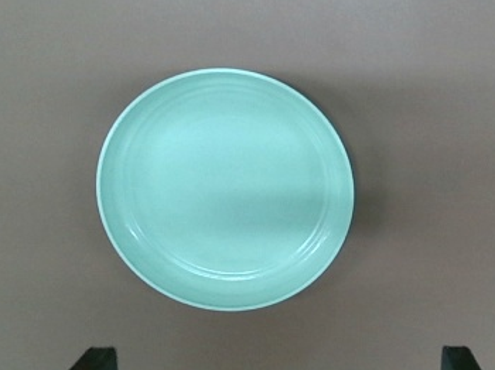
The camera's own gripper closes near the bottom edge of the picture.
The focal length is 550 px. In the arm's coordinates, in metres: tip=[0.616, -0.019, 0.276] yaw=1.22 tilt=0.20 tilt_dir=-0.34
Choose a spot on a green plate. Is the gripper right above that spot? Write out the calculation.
Green plate: pixel (228, 194)
Spot straight below the gripper: (301, 132)
Gap right in the picture ≈ -0.059 m
Gap up in the picture ≈ -0.050 m
Picture right, in the arm's axes = (cos(yaw), sin(yaw)) = (cos(1.22), sin(1.22)) = (0.344, 0.939)
Picture up, in the arm's axes = (-sin(yaw), cos(yaw)) = (-0.939, 0.344)
Move = gap right × picture right + gap up × picture up = -0.059 × (0.344, 0.939) + (-0.050) × (-0.939, 0.344) = (0.027, -0.073) m
Target = tip + move = (0.616, -0.019) + (0.027, -0.073) = (0.643, -0.092) m
Distance to move = √(0.027² + (-0.073)²) = 0.078 m
Lined up (within 0.02 m)? 0.078 ≥ 0.02, so no
